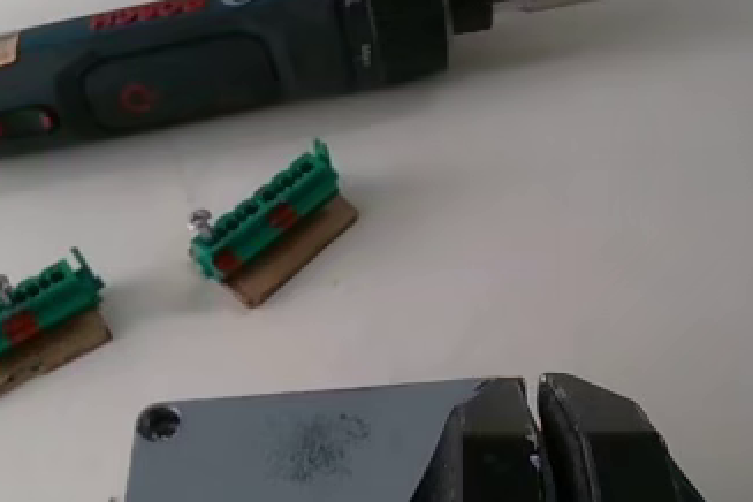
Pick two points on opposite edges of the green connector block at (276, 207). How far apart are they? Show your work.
Real size ≈ 4.6 cm
Edge pixels: (201, 266), (330, 165)
Size in pixels = √((330 - 201)² + (266 - 165)²) = 164 px
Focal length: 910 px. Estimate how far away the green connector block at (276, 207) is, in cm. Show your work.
Distance from the camera = focal length × real size / size in pixels = 910 × 4.6 / 164 = 25.5 cm
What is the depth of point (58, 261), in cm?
26.5
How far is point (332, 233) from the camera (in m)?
0.261
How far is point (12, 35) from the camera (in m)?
0.271
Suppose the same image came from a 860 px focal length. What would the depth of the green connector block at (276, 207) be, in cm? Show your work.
Distance from the camera = focal length × real size / size in pixels = 860 × 4.6 / 164 = 24.1 cm
